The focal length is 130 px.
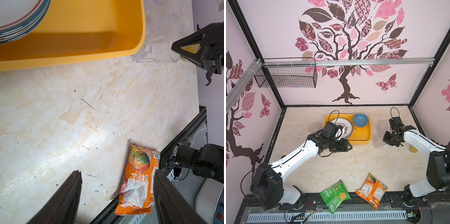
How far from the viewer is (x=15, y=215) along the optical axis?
19.6 centimetres

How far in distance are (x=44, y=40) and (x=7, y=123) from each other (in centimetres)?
12.6

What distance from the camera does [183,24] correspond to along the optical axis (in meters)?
0.425

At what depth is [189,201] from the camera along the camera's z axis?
1.862ft

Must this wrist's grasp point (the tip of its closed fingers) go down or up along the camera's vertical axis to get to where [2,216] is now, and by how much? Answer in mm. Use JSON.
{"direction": "down", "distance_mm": 92}

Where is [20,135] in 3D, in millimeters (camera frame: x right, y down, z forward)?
(-134, 32, 189)

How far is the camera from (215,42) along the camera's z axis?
0.189 meters

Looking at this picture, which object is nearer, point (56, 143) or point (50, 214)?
point (50, 214)

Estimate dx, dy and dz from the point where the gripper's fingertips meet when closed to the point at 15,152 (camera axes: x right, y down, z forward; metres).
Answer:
(-0.142, 0.007, 0.092)

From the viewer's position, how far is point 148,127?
1.192 ft

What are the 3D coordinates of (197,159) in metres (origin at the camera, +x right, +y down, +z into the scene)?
(0.256, 0.132, 0.371)

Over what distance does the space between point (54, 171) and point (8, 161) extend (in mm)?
70

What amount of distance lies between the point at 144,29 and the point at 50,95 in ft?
0.638

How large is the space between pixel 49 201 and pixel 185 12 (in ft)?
1.965

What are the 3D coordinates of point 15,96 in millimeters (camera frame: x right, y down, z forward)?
(-136, -22, 181)

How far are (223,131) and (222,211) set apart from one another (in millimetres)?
342

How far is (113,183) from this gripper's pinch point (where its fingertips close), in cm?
23.7

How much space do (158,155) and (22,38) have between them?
15.15 inches

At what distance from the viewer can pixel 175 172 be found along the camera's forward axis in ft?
1.517

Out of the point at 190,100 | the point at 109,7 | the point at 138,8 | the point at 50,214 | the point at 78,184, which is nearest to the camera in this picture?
the point at 50,214

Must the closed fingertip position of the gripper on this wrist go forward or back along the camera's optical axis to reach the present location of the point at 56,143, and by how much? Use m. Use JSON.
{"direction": "forward", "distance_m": 0.123}

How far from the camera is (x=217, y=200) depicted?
548 millimetres

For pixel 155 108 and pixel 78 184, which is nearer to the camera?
pixel 78 184

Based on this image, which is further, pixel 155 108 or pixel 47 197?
pixel 155 108

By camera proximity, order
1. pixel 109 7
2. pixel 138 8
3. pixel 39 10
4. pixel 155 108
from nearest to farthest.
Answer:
pixel 39 10 < pixel 138 8 < pixel 109 7 < pixel 155 108

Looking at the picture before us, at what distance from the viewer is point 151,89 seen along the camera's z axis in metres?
0.356

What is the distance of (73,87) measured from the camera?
0.228 metres
